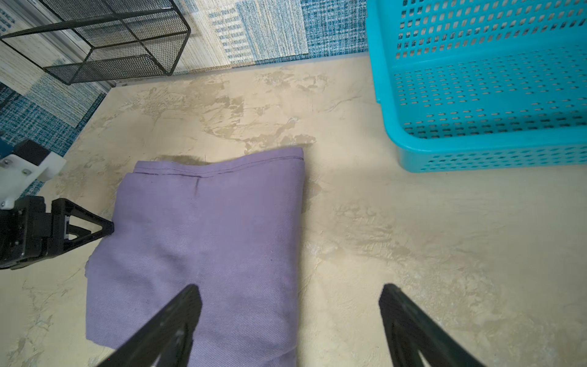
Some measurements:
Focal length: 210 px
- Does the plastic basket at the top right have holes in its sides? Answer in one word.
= Yes
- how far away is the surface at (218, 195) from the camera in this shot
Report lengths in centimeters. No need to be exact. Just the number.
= 32
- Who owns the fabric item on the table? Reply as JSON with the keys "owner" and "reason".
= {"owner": null, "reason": "The photo doesn't show who owns the fabric, so I can't tell."}
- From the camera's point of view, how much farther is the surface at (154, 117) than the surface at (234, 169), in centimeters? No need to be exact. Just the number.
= 16
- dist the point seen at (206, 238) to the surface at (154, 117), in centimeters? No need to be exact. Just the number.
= 35
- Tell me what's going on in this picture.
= A folded purple piece of fabric lies on a beige, marbled-looking surface, with a black robotic gripper reaching toward it from the left. A turquoise plastic basket sits at the top right and a black wire mesh object at the top left, with a blue and white patterned surface behind them. Two dark, blurry gripper fingers poke in from the bottom edge.
